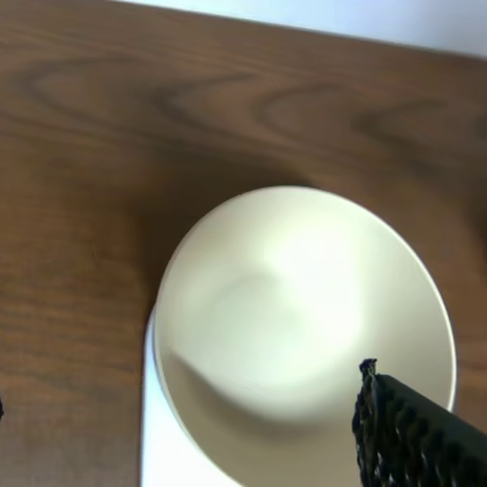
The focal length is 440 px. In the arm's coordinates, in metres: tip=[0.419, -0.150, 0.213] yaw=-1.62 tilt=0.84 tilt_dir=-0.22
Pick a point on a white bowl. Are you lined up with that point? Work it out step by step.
White bowl: at (299, 292)
Going straight down, the gripper lands at: (115, 407)
Gap right in the picture ≈ 0.118 m
Gap up in the picture ≈ 0.076 m
Picture right, in the arm's axes = (cos(yaw), sin(yaw)) = (cos(-1.62), sin(-1.62)) = (-0.049, -0.999)
Picture up, in the arm's axes = (-sin(yaw), cos(yaw)) = (0.999, -0.049)
Move = gap right × picture right + gap up × picture up = 0.118 × (-0.049, -0.999) + 0.076 × (0.999, -0.049) = (0.070, -0.122) m
Goal = tip + move = (0.419, -0.150) + (0.070, -0.122) = (0.489, -0.272) m
Length of the move = √(0.070² + (-0.122)²) = 0.141 m
Lined up (within 0.02 m)? 0.141 ≥ 0.02, so no
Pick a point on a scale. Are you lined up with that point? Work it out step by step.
Scale: at (175, 466)
Going straight down, the gripper lands at: (115, 407)
Gap right in the picture ≈ 0.038 m
Gap up in the picture ≈ -0.033 m
Picture right, in the arm's axes = (cos(yaw), sin(yaw)) = (cos(-1.62), sin(-1.62)) = (-0.049, -0.999)
Picture up, in the arm's axes = (-sin(yaw), cos(yaw)) = (0.999, -0.049)
Move = gap right × picture right + gap up × picture up = 0.038 × (-0.049, -0.999) + (-0.033) × (0.999, -0.049) = (-0.035, -0.036) m
Goal = tip + move = (0.419, -0.150) + (-0.035, -0.036) = (0.384, -0.186) m
Length of the move = √((-0.035)² + (-0.036)²) = 0.050 m
Lined up (within 0.02 m)? 0.050 ≥ 0.02, so no
